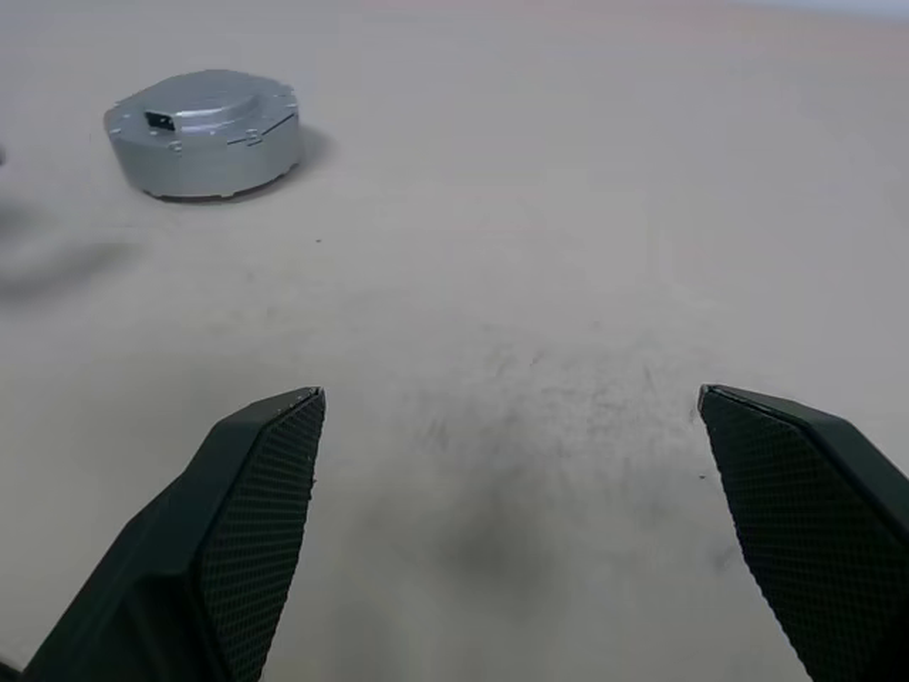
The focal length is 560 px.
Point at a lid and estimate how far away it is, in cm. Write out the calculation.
Pixel: (205, 127)
Edges: (112, 147), (298, 122)
Size in pixels = √((298 − 112)² + (147 − 122)²) = 188 px
Actual size ≈ 8.5 cm
Distance from the camera = focal length × actual size ÷ size in pixels = 560 × 8.5 ÷ 188 = 25.3 cm
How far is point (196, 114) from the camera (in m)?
0.245
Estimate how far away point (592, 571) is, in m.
0.140
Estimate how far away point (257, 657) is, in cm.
7.0
